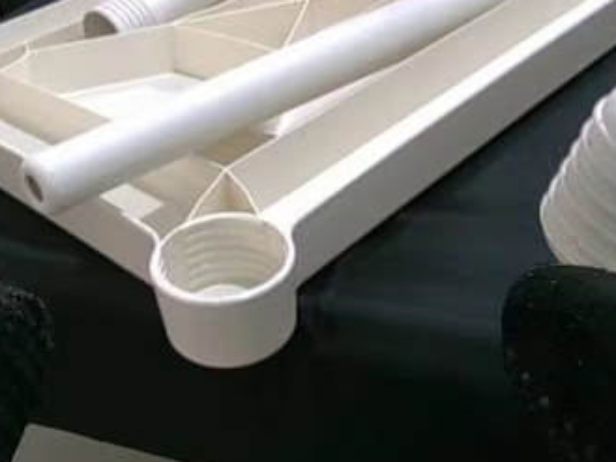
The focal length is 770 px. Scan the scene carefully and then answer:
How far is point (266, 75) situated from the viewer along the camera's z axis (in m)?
0.35

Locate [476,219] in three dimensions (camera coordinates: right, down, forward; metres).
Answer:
(0.074, -0.005, 0.351)

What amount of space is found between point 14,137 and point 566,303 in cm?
40.3

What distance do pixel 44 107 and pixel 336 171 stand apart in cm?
18.2

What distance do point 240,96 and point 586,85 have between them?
213 millimetres

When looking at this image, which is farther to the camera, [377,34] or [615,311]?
[377,34]

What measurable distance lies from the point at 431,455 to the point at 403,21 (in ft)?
0.74

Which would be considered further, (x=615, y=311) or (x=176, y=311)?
(x=176, y=311)

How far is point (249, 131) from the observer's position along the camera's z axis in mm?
360

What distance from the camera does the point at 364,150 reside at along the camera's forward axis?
14.45 inches

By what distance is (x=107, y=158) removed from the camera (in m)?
0.29

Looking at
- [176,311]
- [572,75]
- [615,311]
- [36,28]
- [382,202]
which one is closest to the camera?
[615,311]

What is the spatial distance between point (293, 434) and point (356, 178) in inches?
4.50

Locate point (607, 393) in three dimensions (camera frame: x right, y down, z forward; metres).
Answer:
(0.031, 0.017, 0.083)

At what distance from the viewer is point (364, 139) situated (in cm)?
37.3

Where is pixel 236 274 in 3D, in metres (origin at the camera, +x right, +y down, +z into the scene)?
(-0.028, 0.016, 0.288)

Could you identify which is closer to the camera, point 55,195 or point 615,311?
point 615,311

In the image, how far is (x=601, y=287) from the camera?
0.09m

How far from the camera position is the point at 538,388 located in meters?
0.10

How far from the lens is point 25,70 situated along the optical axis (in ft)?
1.56

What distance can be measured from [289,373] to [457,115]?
142 millimetres

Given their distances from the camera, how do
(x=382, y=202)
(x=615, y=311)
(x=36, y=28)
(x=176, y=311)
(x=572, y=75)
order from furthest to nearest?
(x=36, y=28), (x=572, y=75), (x=382, y=202), (x=176, y=311), (x=615, y=311)

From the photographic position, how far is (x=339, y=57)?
15.03 inches
